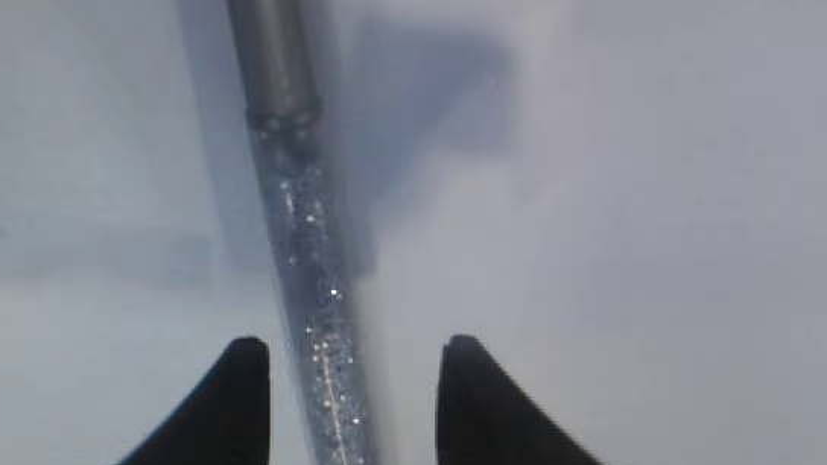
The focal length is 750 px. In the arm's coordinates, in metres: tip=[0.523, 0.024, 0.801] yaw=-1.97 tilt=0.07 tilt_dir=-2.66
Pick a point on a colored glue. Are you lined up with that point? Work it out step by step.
Colored glue: at (288, 157)
Going straight down, the gripper lands at: (346, 301)
Error right in the image ≈ -0.011 m
Error up in the image ≈ 0.028 m
Image right, in the arm's axes = (cos(yaw), sin(yaw)) = (cos(-1.97), sin(-1.97)) = (-0.389, -0.921)
Image up, in the arm's axes = (-sin(yaw), cos(yaw)) = (0.921, -0.389)
Move = error right · image right + error up · image up = -0.011 · (-0.389, -0.921) + 0.028 · (0.921, -0.389) = (0.030, -0.001) m
Target = tip + move = (0.523, 0.024) + (0.030, -0.001) = (0.553, 0.023) m
Distance to move = √(0.030² + (-0.001)²) = 0.030 m
Lined up (within 0.02 m)? 0.030 ≥ 0.02, so no
